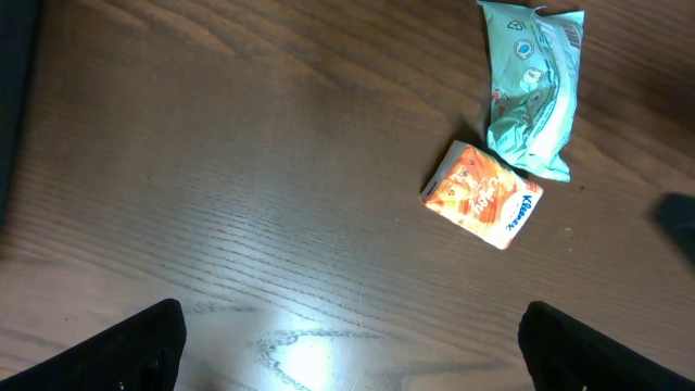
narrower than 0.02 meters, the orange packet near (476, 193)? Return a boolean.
False
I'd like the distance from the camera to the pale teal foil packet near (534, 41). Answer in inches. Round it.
I'd say 9 inches.
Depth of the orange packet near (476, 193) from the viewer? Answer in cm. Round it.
It's 25 centimeters away.
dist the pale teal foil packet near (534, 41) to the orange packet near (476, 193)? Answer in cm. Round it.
They're about 11 centimeters apart.
